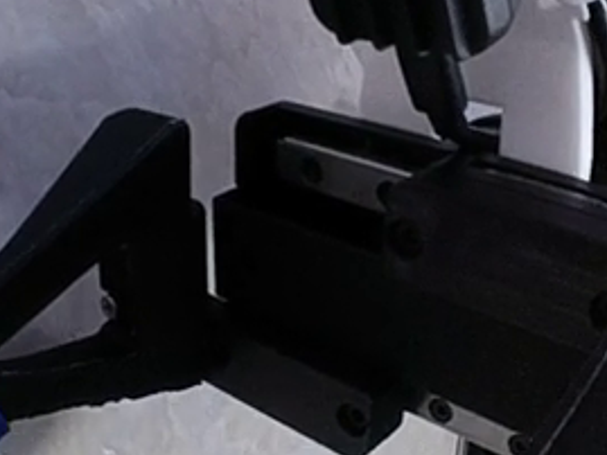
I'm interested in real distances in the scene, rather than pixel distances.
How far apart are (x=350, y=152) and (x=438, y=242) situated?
0.112 feet

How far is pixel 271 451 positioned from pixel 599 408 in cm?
18.2

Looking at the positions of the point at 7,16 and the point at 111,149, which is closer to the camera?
the point at 111,149

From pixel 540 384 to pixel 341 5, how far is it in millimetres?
72

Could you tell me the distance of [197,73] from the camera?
0.33 metres

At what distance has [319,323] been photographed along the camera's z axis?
0.17m

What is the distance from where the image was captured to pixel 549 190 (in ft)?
0.44

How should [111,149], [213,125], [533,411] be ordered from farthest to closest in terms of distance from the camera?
[213,125], [111,149], [533,411]

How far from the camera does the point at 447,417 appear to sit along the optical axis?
154 millimetres

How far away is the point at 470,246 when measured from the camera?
0.436 ft

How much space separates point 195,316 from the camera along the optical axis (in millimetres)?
174

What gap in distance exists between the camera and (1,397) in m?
0.14

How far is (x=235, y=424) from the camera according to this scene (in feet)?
0.82

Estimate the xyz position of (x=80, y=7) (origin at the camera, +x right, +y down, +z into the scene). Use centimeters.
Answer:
(-7.7, -7.8, 26.5)

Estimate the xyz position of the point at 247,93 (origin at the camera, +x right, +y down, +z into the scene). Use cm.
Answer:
(-2.5, -6.2, 36.4)

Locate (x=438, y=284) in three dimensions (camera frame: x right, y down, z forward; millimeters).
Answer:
(24, 10, 140)

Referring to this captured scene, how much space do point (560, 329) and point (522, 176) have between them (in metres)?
0.03

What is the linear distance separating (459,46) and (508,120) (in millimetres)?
37

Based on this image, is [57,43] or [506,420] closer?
[506,420]

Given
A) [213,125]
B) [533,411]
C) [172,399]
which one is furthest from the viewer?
[213,125]

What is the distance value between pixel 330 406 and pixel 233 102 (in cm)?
20.7

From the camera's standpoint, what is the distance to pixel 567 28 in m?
0.14
